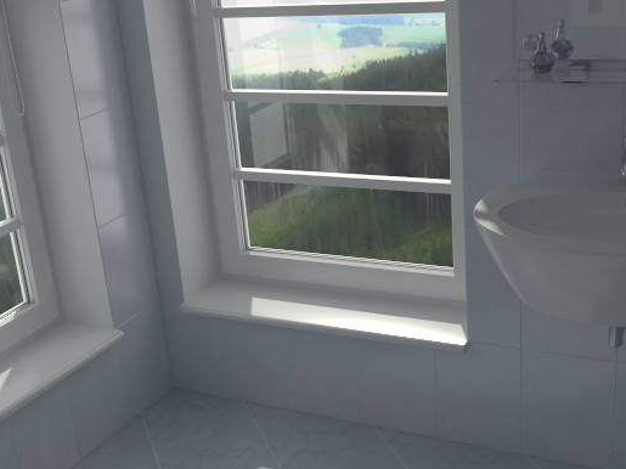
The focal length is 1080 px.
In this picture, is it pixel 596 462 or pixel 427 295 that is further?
pixel 427 295

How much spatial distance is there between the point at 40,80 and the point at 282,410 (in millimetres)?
1267

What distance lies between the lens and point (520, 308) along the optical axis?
116 inches

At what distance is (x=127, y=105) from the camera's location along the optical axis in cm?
330

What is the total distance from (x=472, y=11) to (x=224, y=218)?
117 centimetres

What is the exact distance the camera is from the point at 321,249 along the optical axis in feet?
11.2

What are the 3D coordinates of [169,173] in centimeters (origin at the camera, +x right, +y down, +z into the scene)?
(-45, -19, 336)

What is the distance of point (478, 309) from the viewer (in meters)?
3.00

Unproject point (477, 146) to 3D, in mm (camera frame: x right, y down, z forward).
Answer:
(421, -225, 2841)

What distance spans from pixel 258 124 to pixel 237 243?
417mm

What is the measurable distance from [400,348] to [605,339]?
0.59 meters

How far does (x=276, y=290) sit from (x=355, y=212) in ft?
1.32

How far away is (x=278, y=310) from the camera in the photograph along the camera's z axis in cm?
336

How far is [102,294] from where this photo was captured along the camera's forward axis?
3.30 meters

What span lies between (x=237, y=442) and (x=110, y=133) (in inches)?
40.1

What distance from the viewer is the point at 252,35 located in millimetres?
3287

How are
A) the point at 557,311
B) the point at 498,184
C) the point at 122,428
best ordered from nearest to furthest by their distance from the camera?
the point at 557,311
the point at 498,184
the point at 122,428

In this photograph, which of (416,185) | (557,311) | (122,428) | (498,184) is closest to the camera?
(557,311)

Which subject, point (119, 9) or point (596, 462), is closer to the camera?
point (596, 462)

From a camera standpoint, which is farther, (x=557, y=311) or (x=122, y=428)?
(x=122, y=428)

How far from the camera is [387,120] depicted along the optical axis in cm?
317

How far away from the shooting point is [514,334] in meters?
2.97

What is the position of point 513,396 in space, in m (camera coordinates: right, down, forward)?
(0.56, 0.46, 3.04)
